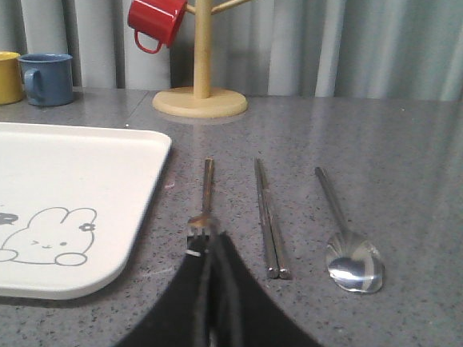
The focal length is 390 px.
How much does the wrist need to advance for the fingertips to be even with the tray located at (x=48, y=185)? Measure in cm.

22.3 cm.

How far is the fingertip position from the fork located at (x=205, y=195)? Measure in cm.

22.9 cm.

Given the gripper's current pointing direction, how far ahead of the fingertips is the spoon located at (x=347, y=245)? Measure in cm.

14.6 cm.

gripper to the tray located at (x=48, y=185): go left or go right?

Left.

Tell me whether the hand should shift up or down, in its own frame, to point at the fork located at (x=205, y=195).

Down.

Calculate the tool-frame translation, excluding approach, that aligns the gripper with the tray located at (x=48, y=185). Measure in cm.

Left: 14.4 cm, down: 7.4 cm.

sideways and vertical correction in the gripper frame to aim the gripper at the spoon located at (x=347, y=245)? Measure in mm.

Right: 98 mm, down: 85 mm.

